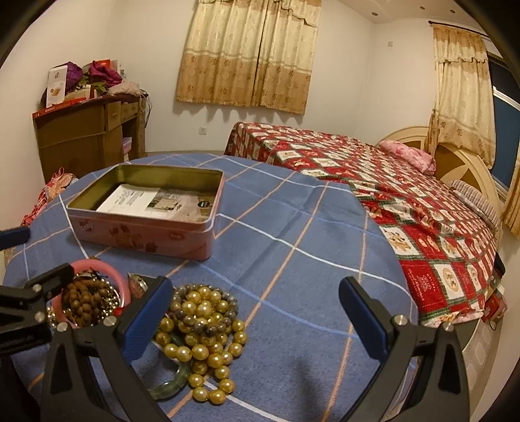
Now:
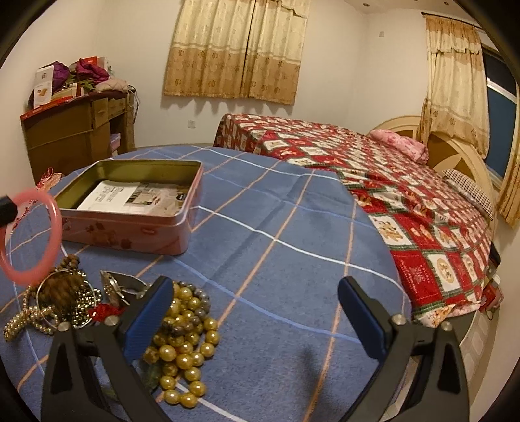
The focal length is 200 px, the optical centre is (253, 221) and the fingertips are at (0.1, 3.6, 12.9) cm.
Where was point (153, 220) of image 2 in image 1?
[182, 226]
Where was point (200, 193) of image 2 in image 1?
[221, 201]
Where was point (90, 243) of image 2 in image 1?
[113, 245]
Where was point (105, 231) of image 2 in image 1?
[129, 234]
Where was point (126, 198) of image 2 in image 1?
[147, 203]
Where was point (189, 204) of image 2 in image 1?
[215, 211]
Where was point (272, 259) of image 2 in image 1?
[292, 266]
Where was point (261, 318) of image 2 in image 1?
[284, 319]
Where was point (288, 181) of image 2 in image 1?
[304, 192]
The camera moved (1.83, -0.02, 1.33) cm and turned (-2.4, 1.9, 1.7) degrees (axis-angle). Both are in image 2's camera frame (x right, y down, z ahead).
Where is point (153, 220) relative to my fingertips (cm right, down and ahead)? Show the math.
In image 1: (182, 226)
Lens distortion: too large to triangulate
Depth ≈ 16.9 cm
Right of the camera ≈ -9.3 cm
Down from the camera ≈ -0.1 cm
Offset = (right, down, depth) - fingertips = (-9.3, -0.1, 16.9) - (0.1, 3.6, 12.9) = (-9.4, -3.7, 4.0) cm
Is that point where the fingertips would close? no
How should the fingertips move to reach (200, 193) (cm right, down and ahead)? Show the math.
In image 1: (221, 201)
Lens distortion: too large to triangulate
Depth ≈ 28.2 cm
Right of the camera ≈ -7.8 cm
Down from the camera ≈ -4.1 cm
Offset = (right, down, depth) - fingertips = (-7.8, -4.1, 28.2) - (0.1, 3.6, 12.9) = (-7.9, -7.7, 15.3) cm
Is that point where the fingertips would close? no
